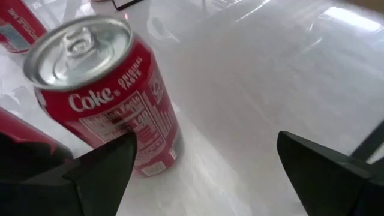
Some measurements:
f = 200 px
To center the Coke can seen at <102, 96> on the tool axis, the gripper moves 0.05 meters left and 0.03 meters up.
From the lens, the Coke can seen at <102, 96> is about 0.09 meters away.
